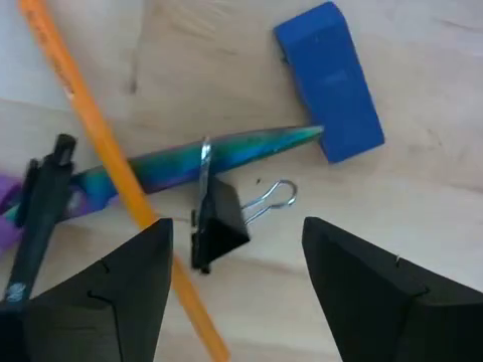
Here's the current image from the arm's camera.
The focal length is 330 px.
[INFO] the black pen @ [39, 221] horizontal offset from tool tip: Left 72 millimeters
[INFO] distance from fingertips to the orange pencil @ [111, 172]: 49 millimeters
[INFO] forward gripper travel left to the black pen @ [39, 221]: 6 millimeters
[INFO] planar TCP move to the small black binder clip @ [217, 226]: Left 9 millimeters, then up 9 millimeters
[INFO] fingertip line-up move for the blue block @ [330, 81]: Right 27 millimeters, then up 48 millimeters
